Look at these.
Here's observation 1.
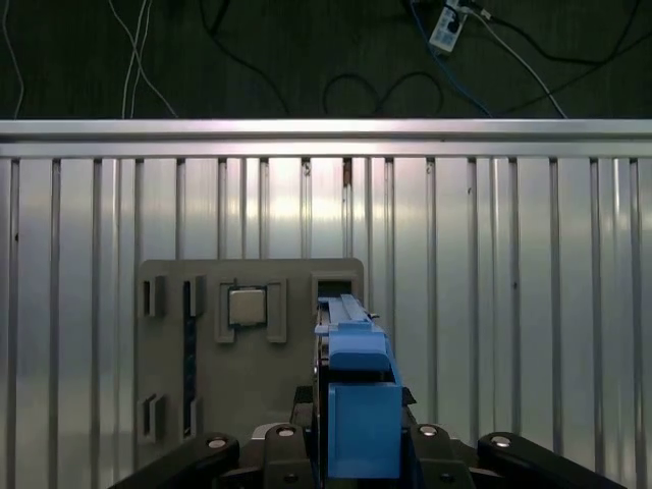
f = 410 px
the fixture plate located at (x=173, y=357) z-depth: 0.37 meters
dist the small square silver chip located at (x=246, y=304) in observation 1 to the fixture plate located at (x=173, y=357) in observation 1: 0.09 meters
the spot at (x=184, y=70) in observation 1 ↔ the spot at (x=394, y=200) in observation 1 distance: 1.10 meters
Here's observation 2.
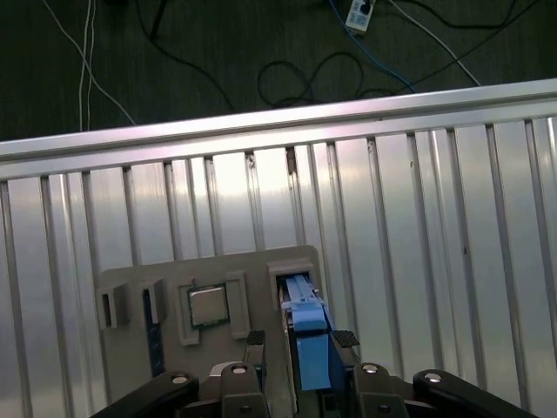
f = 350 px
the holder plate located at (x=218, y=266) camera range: 0.32 meters
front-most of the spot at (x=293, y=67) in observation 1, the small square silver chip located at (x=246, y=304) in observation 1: The small square silver chip located at (x=246, y=304) in observation 1
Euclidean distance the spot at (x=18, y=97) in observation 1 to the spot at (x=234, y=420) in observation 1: 1.38 meters
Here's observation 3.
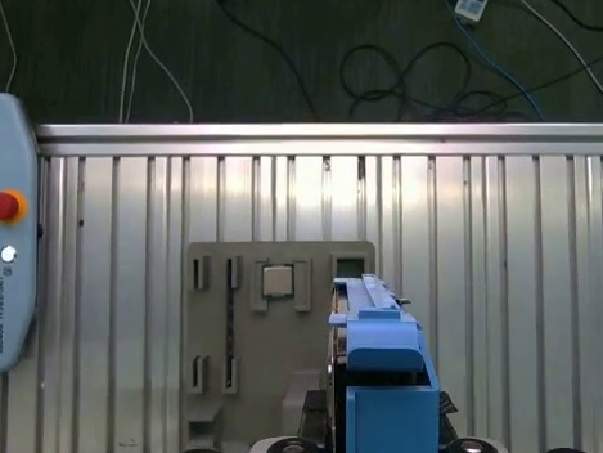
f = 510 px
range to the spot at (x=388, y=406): 0.11 meters
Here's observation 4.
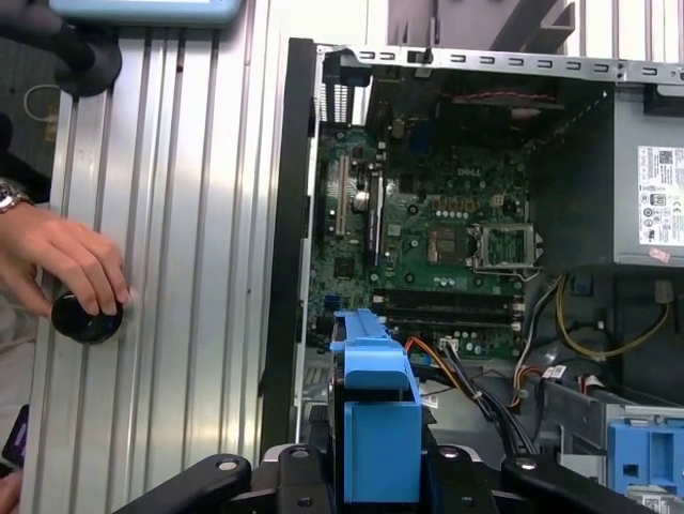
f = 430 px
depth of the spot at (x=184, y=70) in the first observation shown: 1.23 meters
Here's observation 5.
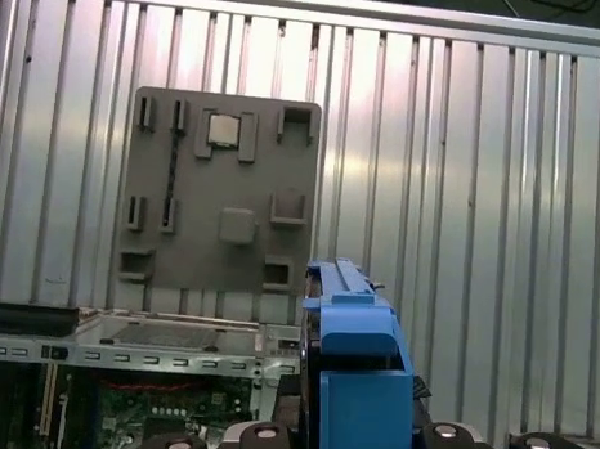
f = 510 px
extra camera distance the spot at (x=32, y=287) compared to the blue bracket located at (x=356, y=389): 0.44 meters
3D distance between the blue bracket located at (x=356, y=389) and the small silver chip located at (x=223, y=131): 0.47 meters
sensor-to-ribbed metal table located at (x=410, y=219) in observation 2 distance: 0.34 meters
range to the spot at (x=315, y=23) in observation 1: 1.23 meters
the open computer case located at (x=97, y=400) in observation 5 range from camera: 0.54 meters
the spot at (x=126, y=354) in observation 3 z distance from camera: 0.59 meters
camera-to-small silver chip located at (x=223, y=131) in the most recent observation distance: 0.56 meters
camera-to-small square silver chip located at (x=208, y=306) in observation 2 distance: 0.31 meters
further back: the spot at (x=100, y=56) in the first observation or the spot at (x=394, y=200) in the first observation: The spot at (x=100, y=56) in the first observation
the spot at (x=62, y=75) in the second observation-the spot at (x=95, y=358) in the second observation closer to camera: The spot at (x=95, y=358) in the second observation
